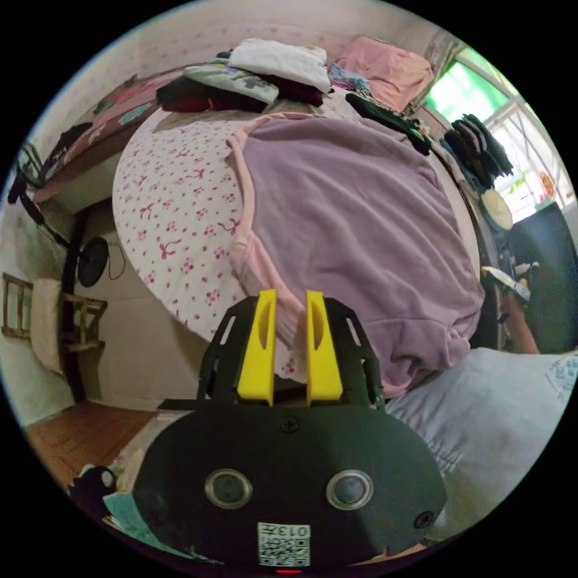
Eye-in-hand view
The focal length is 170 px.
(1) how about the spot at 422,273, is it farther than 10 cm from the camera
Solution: Yes
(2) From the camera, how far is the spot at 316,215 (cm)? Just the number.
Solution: 24.2
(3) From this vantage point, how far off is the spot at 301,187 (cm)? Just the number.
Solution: 24.8
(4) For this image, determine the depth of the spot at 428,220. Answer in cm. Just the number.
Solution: 31.8
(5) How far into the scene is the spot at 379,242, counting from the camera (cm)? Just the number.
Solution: 25.7
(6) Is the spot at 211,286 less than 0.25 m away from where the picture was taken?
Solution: Yes
